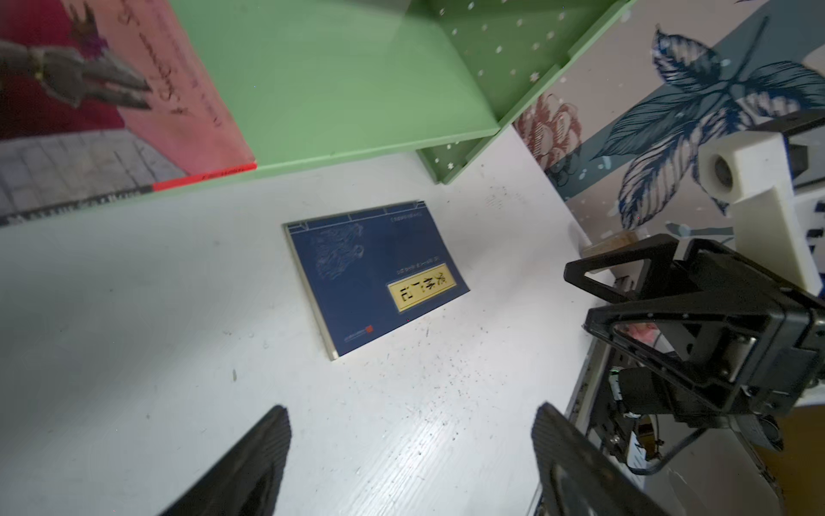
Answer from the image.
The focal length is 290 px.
I'm curious how wide the navy book @ (379, 273) is. Measure in cm.

13.0 centimetres.

which of the cover @ (118, 124) and the navy book @ (379, 273) does the camera see from farther away

The navy book.

i need the depth for the yellow label @ (414, 289)
Measure in cm.

33.1 centimetres.

